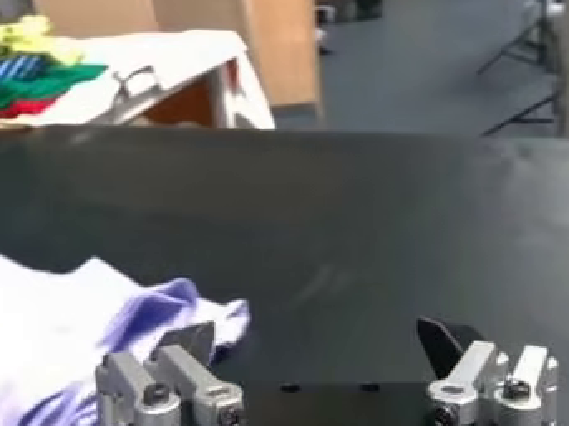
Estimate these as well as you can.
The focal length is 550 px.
Please verify whether the lens is less than 900 mm from the spot at 68,196. (yes/no)
yes

Estimate the distance from the camera to the spot at 266,256.
444 mm

What's the camera depth reading for the spot at 175,65?
1101 mm

Any idea how far the spot at 22,396 is from the spot at 175,65?
892 mm

Depth order question: does the spot at 400,287 come after the spot at 405,19 going away from the camera? (yes/no)
no

distance from camera to the spot at 22,396?
307 mm

What's the camera's distance to the spot at 131,159?
667 mm

